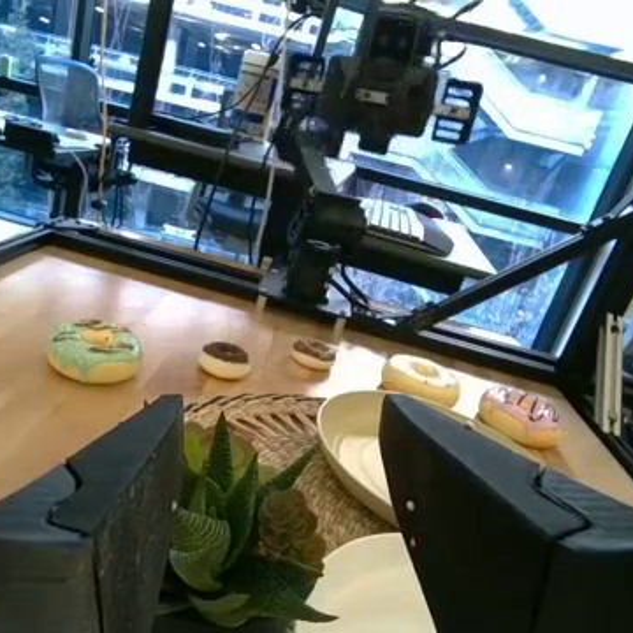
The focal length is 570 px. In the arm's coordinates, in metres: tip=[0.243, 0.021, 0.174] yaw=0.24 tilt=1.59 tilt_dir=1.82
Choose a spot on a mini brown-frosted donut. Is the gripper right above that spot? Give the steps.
Mini brown-frosted donut: at (224, 359)
Where the gripper would land: below the image
Error right in the image ~ 0.016 m
Error up in the image ~ 0.419 m
Image right, in the arm's axes = (cos(yaw), sin(yaw)) = (cos(0.24), sin(0.24)) = (0.971, 0.238)
Image up, in the arm's axes = (-sin(yaw), cos(yaw)) = (-0.238, 0.971)
Move = error right * image right + error up * image up = 0.016 * (0.971, 0.238) + 0.419 * (-0.238, 0.971) = (-0.084, 0.411) m
New position = tip + move = (0.243, 0.021) + (-0.084, 0.411) = (0.159, 0.432) m
Length of the move = sqrt((-0.084)**2 + 0.411**2) = 0.419 m
Lined up (within 0.02 m)? 0.419 >= 0.02, so no
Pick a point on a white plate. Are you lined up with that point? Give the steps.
White plate: at (368, 588)
Where the gripper would land: below the image
Error right in the image ~ 0.106 m
Error up in the image ~ 0.151 m
Image right, in the arm's axes = (cos(yaw), sin(yaw)) = (cos(0.24), sin(0.24)) = (0.971, 0.238)
Image up, in the arm's axes = (-sin(yaw), cos(yaw)) = (-0.238, 0.971)
Move = error right * image right + error up * image up = 0.106 * (0.971, 0.238) + 0.151 * (-0.238, 0.971) = (0.067, 0.172) m
New position = tip + move = (0.243, 0.021) + (0.067, 0.172) = (0.310, 0.193) m
Length of the move = sqrt(0.067**2 + 0.172**2) = 0.185 m
Lined up (within 0.02 m)? 0.185 >= 0.02, so no
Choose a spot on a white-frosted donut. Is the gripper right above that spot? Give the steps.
White-frosted donut: at (415, 377)
Where the gripper would land: below the image
Error right in the image ~ 0.163 m
Error up in the image ~ 0.327 m
Image right, in the arm's axes = (cos(yaw), sin(yaw)) = (cos(0.24), sin(0.24)) = (0.971, 0.238)
Image up, in the arm's axes = (-sin(yaw), cos(yaw)) = (-0.238, 0.971)
Move = error right * image right + error up * image up = 0.163 * (0.971, 0.238) + 0.327 * (-0.238, 0.971) = (0.080, 0.356) m
New position = tip + move = (0.243, 0.021) + (0.080, 0.356) = (0.323, 0.377) m
Length of the move = sqrt(0.080**2 + 0.356**2) = 0.365 m
Lined up (within 0.02 m)? 0.365 >= 0.02, so no
